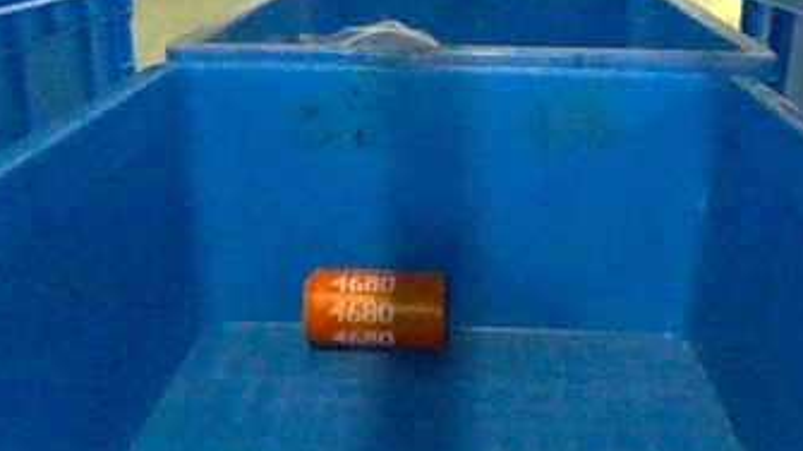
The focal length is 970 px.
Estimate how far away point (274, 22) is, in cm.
78.3
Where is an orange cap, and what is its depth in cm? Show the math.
Pixel: (355, 308)
Endpoints: (305, 309), (444, 309)
Span in pixels = 444 − 305 = 139 px
Actual span ≈ 7.9 cm
Distance from the camera = focal length × actual span ÷ span in pixels = 970 × 7.9 ÷ 139 = 55.1 cm
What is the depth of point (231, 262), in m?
0.570
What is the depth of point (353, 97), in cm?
53.5
